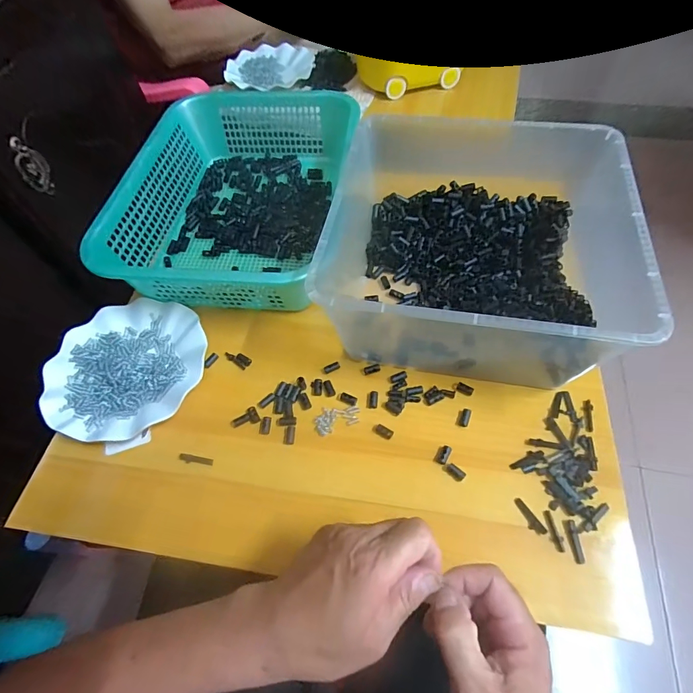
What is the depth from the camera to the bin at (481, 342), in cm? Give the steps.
Edge pixels: (305, 279), (662, 279)
Physical size across the view ~ 41.1 cm
Size in the image = 662 - 305 = 357 px
Focal length ~ 400 px
Depth = focal length * physical size / size in the image = 400 * 41.1 / 357 = 46.1 cm
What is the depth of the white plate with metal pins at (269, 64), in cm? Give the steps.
Edge pixels: (224, 71), (314, 65)
Physical size across the view ~ 19.3 cm
Size in the image = sqrt((314 - 224)**2 + (71 - 65)**2) = 90 px
Depth = focal length * physical size / size in the image = 400 * 19.3 / 90 = 85.8 cm
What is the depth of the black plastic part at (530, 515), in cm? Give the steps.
Edge pixels: (514, 498), (545, 534)
Physical size across the view ~ 4.5 cm
Size in the image = sqrt((545 - 514)**2 + (534 - 498)**2) = 48 px
Depth = focal length * physical size / size in the image = 400 * 4.5 / 48 = 37.5 cm
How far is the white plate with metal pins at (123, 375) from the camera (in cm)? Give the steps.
Edge pixels: (42, 375), (203, 375)
Physical size across the view ~ 19.1 cm
Size in the image = 203 - 42 = 161 px
Depth = focal length * physical size / size in the image = 400 * 19.1 / 161 = 47.5 cm
